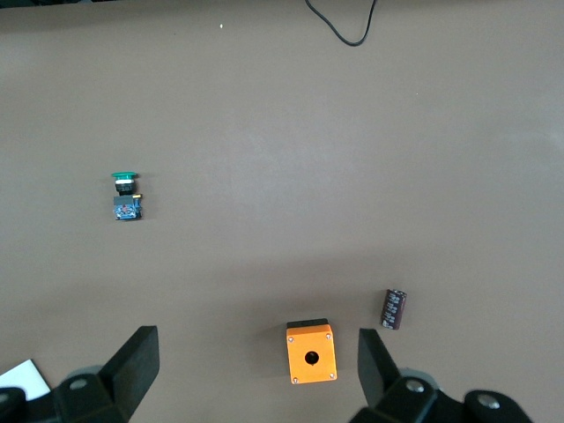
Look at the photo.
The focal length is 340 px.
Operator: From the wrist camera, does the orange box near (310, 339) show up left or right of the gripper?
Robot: right
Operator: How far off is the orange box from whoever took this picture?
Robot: 53.2 cm
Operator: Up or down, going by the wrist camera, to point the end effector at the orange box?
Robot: down
